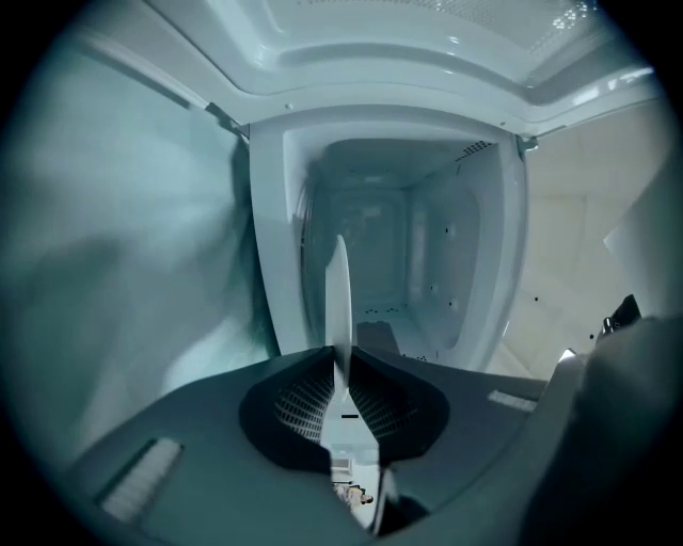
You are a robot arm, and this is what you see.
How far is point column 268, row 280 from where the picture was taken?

0.115 m

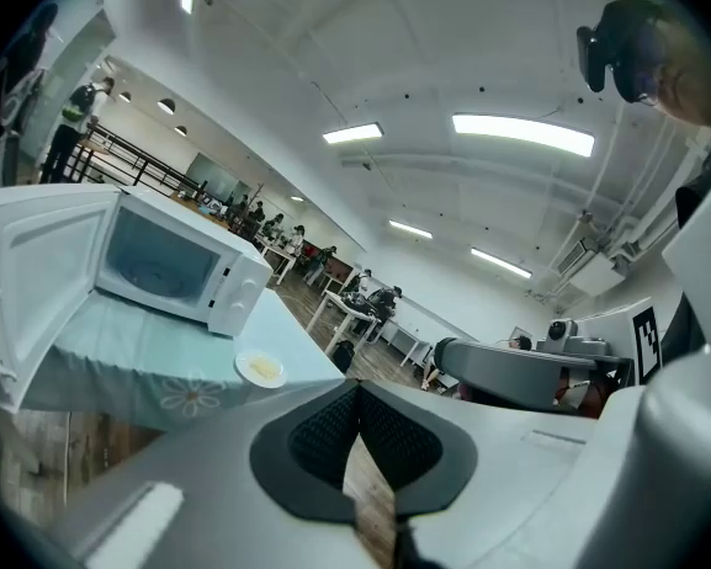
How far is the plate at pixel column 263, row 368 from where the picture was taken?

0.453 m

